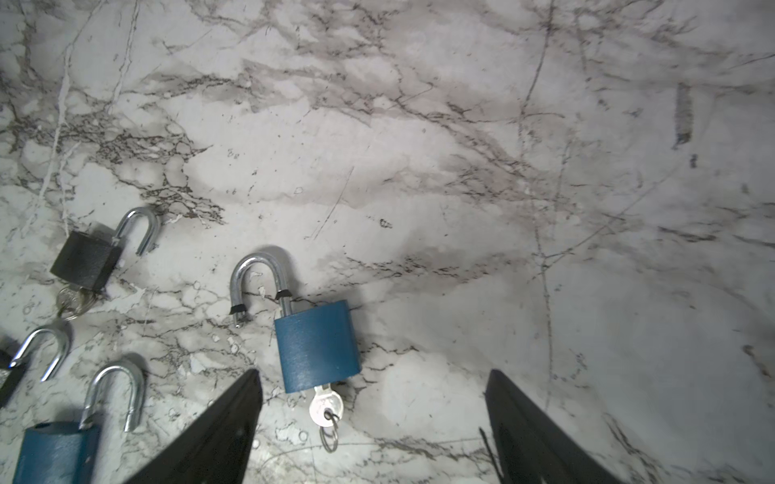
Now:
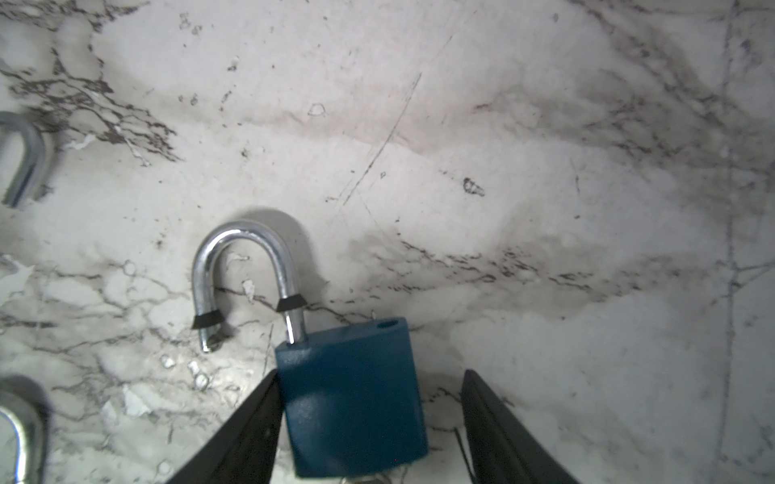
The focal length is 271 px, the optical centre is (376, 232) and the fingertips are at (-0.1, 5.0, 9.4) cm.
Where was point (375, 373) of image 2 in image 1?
[328, 326]
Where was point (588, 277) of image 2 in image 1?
[456, 269]
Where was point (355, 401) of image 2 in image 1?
[317, 343]
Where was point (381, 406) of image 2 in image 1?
[331, 345]
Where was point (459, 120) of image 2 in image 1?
[376, 188]
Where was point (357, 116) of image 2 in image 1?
[320, 191]
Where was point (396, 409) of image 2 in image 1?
[340, 346]
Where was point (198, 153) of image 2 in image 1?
[235, 219]
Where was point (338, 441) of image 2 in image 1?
[309, 366]
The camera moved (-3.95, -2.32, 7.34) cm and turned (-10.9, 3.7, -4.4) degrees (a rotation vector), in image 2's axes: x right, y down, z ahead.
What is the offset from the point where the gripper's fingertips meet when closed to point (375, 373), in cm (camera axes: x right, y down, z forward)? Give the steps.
In image 1: (328, 326)
Lens distortion: small
Corrected for the turn = (328, 326) rotated by (10.9, -3.7, 4.4) degrees = (307, 268)
Disparity in y = 268 - 373 = -105 px
Pixels from centre = 268 - 232 = 36 px
Depth = (focal length * move down - pixels from centre * move ahead) / disparity = (271 * (-2.32) - 36 * 7.34) / (-105) = (-628.72 - 264.24) / (-105) = -892.96 / (-105) = 8.5 cm
Right of the camera ~ 0.0 cm
Down from the camera ~ 4.1 cm
From the fingertips = (right, down, depth) - fingertips = (0.0, 4.1, 8.5) - (-0.1, 5.0, 9.4) = (0.1, -0.9, -0.9) cm
Would the fingertips close on that exact spot? maybe
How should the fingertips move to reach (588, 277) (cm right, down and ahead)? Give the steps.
In image 1: (456, 269)
Lens distortion: small
Corrected for the turn = (456, 269) rotated by (10.9, -3.7, 4.4) degrees = (436, 222)
Disparity in x = 436 - 588 = -152 px
Pixels from centre = 436 - 376 = 60 px
Depth = (focal length * move right - pixels from centre * move ahead) / disparity = (271 * (-3.95) - 60 * 7.34) / (-152) = (-1070.45 - 440.4) / (-152) = -1510.85 / (-152) = 9.9 cm
Right of the camera = (x - centre x) * depth / focal length = (588 - 376) * 9.9 / 271 = 7.7 cm
Down from the camera = (y - centre y) * depth / focal length = (277 - 232) * 9.9 / 271 = 1.6 cm
From the fingertips = (right, down, depth) - fingertips = (7.7, 1.6, 9.9) - (-0.1, 5.0, 9.4) = (7.8, -3.4, 0.5) cm
Would the fingertips close on that exact spot? no
